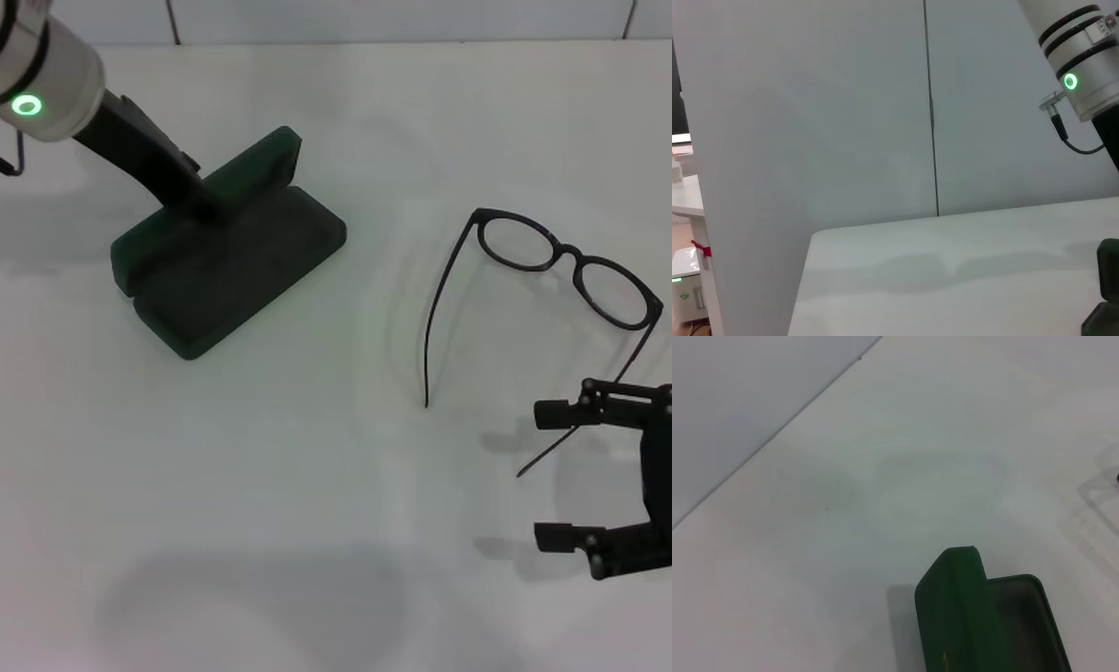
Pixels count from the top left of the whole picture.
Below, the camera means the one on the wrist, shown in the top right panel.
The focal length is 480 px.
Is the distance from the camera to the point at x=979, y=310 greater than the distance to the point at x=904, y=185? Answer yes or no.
no
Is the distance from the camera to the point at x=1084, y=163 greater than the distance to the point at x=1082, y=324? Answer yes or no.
yes
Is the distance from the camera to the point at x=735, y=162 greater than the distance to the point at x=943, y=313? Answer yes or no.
yes
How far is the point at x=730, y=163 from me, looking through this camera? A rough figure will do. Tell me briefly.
Maybe 0.81 m.
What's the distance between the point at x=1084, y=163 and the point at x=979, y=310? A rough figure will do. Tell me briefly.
About 0.51 m.
